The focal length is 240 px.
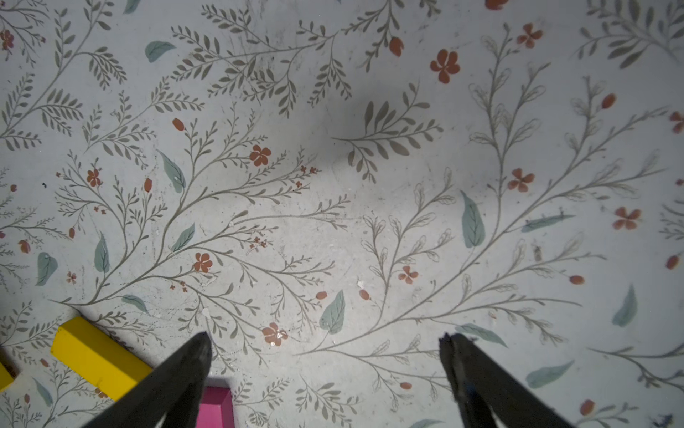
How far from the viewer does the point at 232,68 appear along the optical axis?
0.525 ft

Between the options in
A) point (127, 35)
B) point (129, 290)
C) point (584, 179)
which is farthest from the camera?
point (129, 290)

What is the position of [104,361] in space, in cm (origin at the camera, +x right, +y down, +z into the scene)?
(-18.1, 11.2, 19.1)

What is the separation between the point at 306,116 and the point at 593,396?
0.256 meters

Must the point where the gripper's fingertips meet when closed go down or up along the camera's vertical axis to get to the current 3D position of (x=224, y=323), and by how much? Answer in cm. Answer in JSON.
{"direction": "down", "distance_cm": 3.2}

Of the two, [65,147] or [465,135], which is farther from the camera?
[65,147]

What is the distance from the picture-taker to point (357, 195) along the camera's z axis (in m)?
0.161

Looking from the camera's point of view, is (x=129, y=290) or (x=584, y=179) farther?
(x=129, y=290)

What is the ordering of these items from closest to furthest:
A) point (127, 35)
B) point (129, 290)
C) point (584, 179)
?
point (584, 179)
point (127, 35)
point (129, 290)

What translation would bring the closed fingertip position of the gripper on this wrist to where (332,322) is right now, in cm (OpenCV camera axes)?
(-0.1, 2.6, 8.1)

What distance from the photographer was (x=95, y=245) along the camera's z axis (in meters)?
0.194

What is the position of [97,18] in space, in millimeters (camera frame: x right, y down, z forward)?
(-164, -125, 167)

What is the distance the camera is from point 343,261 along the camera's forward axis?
0.168m

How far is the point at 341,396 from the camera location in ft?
0.603

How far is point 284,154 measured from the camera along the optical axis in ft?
0.536

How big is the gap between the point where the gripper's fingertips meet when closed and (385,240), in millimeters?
82

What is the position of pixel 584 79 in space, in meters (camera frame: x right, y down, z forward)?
(0.142, -0.068, 0.135)

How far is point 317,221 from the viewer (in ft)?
0.548

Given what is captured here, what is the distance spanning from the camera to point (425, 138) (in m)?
0.150

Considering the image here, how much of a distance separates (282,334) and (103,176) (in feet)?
0.584

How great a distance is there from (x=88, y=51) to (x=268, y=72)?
0.446 ft

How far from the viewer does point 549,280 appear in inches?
5.99

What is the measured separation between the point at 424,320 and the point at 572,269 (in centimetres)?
9.5

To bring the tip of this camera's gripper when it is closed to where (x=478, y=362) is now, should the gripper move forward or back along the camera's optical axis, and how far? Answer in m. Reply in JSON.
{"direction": "back", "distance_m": 0.018}

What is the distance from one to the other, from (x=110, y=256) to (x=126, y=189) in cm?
5.5

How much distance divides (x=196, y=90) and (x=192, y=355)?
0.508 feet

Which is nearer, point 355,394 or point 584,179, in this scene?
point 584,179
